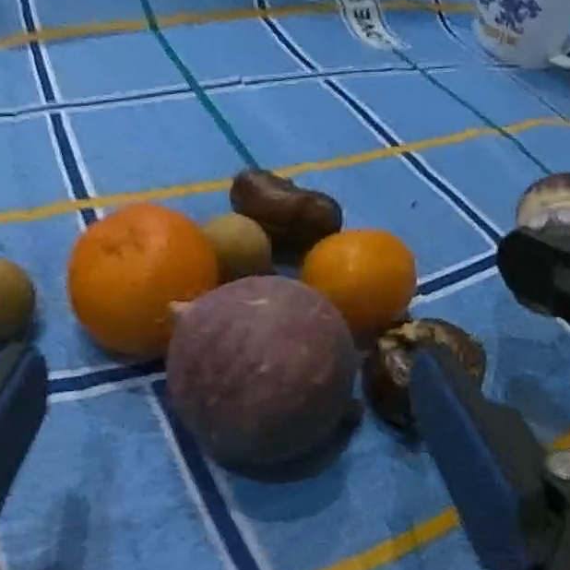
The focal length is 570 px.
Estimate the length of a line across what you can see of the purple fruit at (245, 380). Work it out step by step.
Real span: about 4.8 cm
Endpoints: (173, 408), (353, 340)
Span in pixels = sqrt((353 - 173)^2 + (408 - 340)^2) = 192 px
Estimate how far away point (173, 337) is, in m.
0.138
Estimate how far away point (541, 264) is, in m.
0.131
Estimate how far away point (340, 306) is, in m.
0.170
